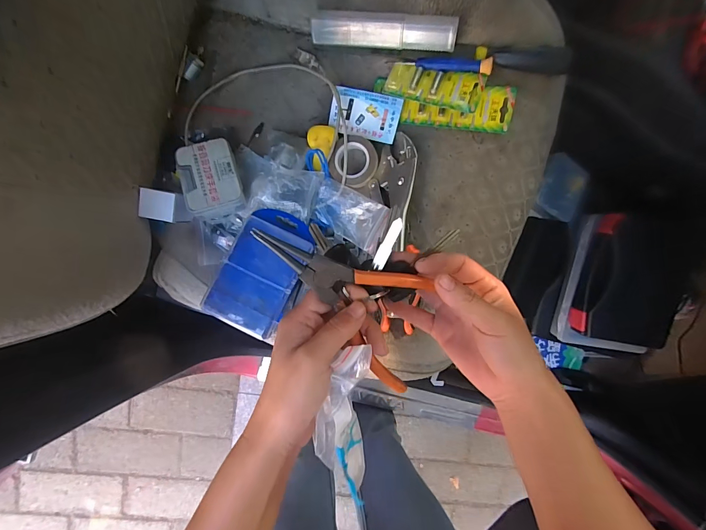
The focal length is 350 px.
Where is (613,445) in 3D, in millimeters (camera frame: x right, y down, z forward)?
(513, 354, 690)

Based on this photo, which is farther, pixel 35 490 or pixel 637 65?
pixel 35 490

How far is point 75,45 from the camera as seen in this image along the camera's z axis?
0.313m

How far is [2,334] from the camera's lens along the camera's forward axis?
272 mm

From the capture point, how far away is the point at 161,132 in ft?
1.464

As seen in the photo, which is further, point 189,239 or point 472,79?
point 189,239

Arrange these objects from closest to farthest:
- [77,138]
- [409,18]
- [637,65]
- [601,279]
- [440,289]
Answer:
[440,289], [77,138], [409,18], [637,65], [601,279]

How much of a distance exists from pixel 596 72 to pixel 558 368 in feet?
1.998

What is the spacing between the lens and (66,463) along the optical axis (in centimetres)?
102.7

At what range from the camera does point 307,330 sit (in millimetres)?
245

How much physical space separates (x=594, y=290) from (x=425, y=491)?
0.449 m

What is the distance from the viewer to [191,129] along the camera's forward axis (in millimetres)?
469

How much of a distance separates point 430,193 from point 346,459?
328 mm

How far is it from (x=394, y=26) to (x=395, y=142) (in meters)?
0.123

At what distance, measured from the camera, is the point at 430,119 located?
433 mm

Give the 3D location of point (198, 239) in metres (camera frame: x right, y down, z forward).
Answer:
(-0.210, -0.034, 0.477)

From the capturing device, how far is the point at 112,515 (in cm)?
104.7

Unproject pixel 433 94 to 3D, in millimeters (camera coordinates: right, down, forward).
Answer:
(95, -201, 413)

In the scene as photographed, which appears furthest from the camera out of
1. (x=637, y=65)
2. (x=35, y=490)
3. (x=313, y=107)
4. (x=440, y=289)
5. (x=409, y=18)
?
(x=35, y=490)

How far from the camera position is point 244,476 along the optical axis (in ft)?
0.701

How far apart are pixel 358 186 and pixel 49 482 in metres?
1.294

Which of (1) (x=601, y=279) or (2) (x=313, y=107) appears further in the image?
(1) (x=601, y=279)

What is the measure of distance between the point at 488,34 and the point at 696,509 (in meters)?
0.726
